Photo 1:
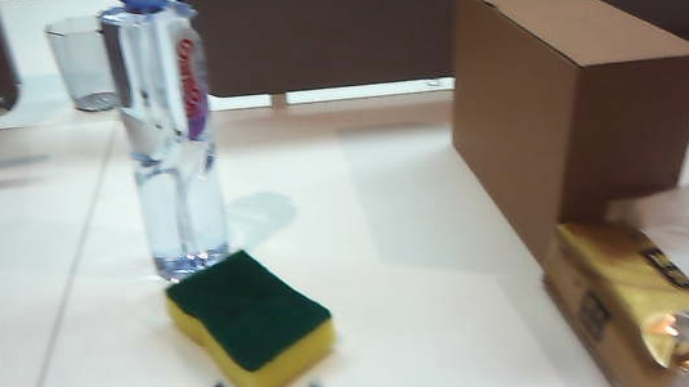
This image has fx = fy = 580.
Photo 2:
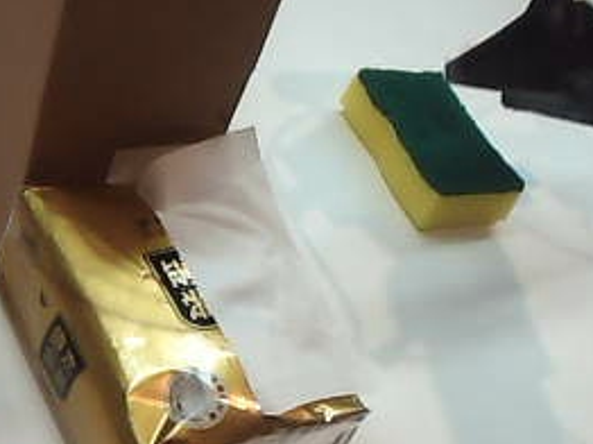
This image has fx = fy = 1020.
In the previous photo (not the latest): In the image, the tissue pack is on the right.
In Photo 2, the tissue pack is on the left.
